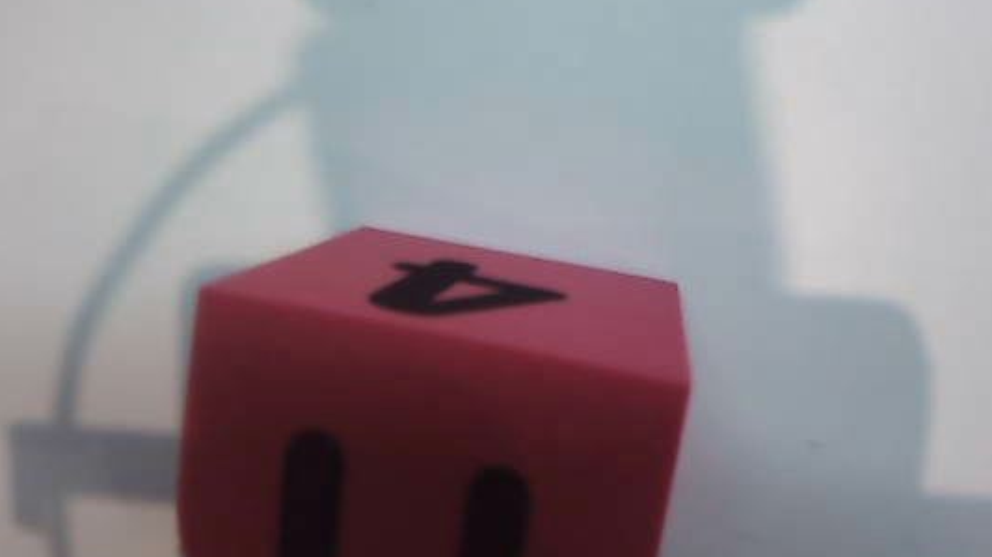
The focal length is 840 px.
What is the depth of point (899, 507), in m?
0.127
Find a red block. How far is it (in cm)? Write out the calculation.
Position in the image: (434, 425)
Edge pixels: (185, 446), (676, 446)
Span in the image = 676 − 185 = 491 px
Actual span ≈ 4.7 cm
Depth = focal length × actual span / span in the image = 840 × 4.7 / 491 = 8.0 cm
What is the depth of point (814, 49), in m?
0.122
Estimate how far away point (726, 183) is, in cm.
12.6
